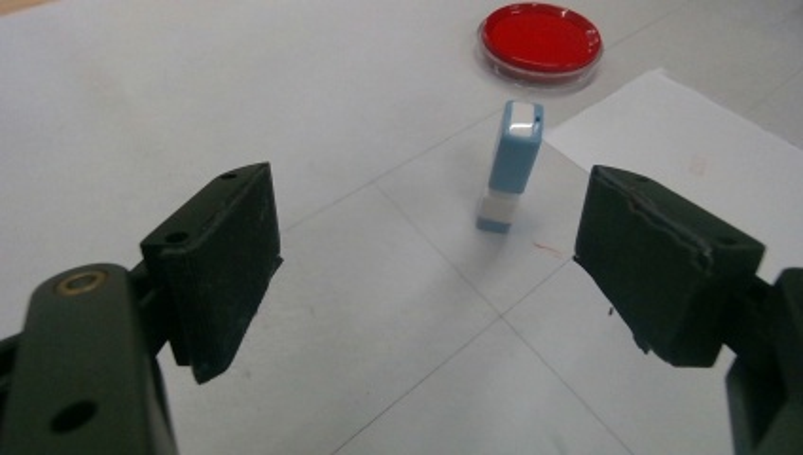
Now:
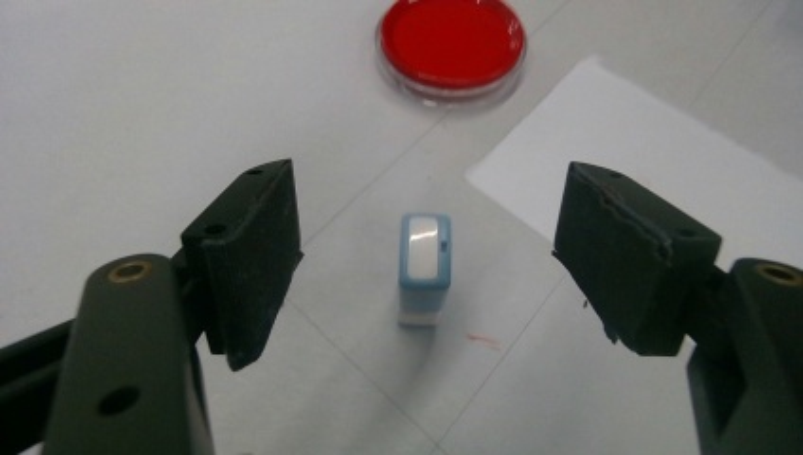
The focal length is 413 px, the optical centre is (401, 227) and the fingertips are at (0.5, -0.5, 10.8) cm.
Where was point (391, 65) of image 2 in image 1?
[488, 51]
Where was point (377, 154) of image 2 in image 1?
[469, 112]
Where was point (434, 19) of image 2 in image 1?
[527, 25]
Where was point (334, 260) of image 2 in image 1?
[428, 176]
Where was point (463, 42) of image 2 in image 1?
[549, 42]
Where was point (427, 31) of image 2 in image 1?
[520, 31]
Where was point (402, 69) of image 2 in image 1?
[497, 54]
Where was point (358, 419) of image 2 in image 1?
[435, 287]
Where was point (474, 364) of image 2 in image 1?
[538, 265]
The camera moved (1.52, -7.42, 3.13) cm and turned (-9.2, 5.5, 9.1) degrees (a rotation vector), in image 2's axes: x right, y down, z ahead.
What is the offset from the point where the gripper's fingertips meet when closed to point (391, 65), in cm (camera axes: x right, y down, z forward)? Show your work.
In image 1: (488, 51)
Lens distortion: small
With the camera's turn undone = (488, 51) rotated by (9.2, -5.5, -9.1) degrees = (417, -40)
Disparity in y = -40 - 65 = -105 px
Pixels from centre = -40 - 227 = -267 px
Depth = (focal length · move down - pixels from centre · move ahead) / disparity = (413 · (-7.42) - (-267) · 3.13) / (-105) = (-3064.46 - (-835.71)) / (-105) = -2228.75 / (-105) = 21.2 cm
Right of the camera = (x - centre x) · depth / focal length = (391 - 401) · 21.2 / 413 = -0.5 cm
Down from the camera = (y - centre y) · depth / focal length = (65 - 227) · 21.2 / 413 = -8.3 cm
From the fingertips = (right, down, depth) - fingertips = (-0.5, -8.3, 21.2) - (0.5, -0.5, 10.8) = (-1.0, -7.8, 10.4) cm
If I closed now, would that point be between the fingertips? no
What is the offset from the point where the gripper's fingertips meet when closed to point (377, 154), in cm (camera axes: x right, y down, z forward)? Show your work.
In image 1: (469, 112)
Lens distortion: small
With the camera's turn undone = (469, 112) rotated by (9.2, -5.5, -9.1) degrees = (406, 31)
Disparity in y = 31 - 154 = -123 px
Pixels from centre = 31 - 227 = -196 px
Depth = (focal length · move down - pixels from centre · move ahead) / disparity = (413 · (-7.42) - (-196) · 3.13) / (-123) = (-3064.46 - (-613.48)) / (-123) = -2450.98 / (-123) = 19.9 cm
Right of the camera = (x - centre x) · depth / focal length = (377 - 401) · 19.9 / 413 = -1.2 cm
Down from the camera = (y - centre y) · depth / focal length = (154 - 227) · 19.9 / 413 = -3.5 cm
From the fingertips = (right, down, depth) - fingertips = (-1.2, -3.5, 19.9) - (0.5, -0.5, 10.8) = (-1.7, -3.0, 9.1) cm
If I closed now, would that point be between the fingertips? no
